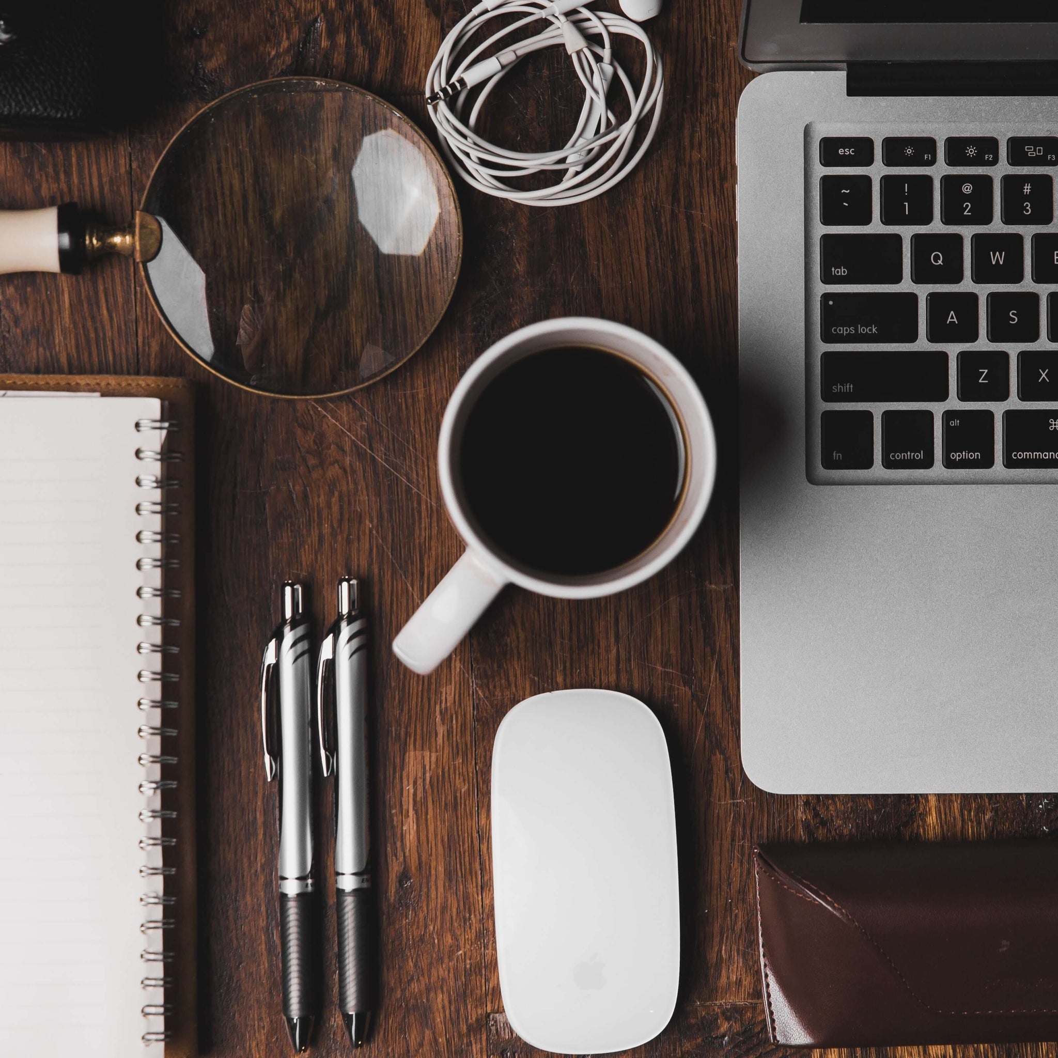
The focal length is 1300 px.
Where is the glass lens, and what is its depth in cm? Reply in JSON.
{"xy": [301, 236], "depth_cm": 41.2}
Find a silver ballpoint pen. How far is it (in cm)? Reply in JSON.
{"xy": [348, 805], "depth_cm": 40.9}
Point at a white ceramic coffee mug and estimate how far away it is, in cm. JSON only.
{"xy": [495, 567], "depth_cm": 36.1}
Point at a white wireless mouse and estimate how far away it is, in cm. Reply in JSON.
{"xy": [584, 872], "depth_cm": 40.1}
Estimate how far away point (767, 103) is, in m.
0.407
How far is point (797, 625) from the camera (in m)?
0.407
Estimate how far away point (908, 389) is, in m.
0.397
